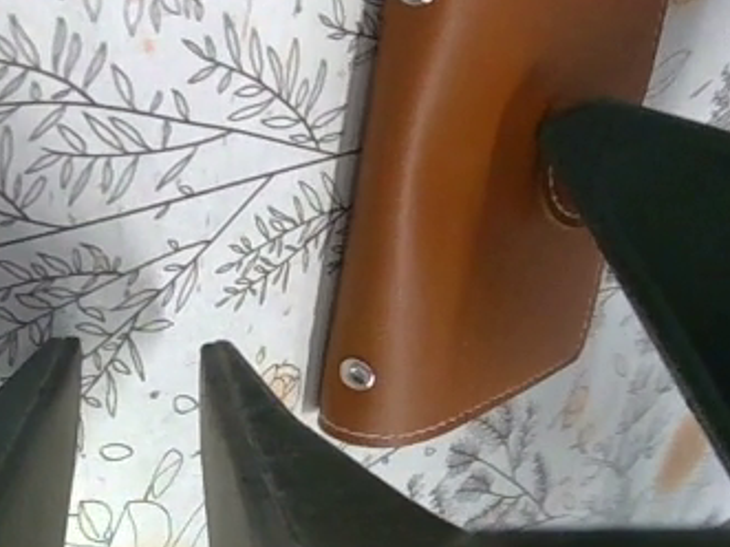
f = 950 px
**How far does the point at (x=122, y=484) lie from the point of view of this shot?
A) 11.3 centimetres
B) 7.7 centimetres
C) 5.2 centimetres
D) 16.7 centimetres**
D

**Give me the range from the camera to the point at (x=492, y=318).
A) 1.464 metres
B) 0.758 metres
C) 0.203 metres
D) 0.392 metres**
C

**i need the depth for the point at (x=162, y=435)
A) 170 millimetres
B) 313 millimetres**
A

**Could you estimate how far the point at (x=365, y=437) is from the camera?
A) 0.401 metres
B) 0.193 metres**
B

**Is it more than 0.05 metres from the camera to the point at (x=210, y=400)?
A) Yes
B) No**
A

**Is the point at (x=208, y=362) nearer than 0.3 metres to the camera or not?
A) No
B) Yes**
B

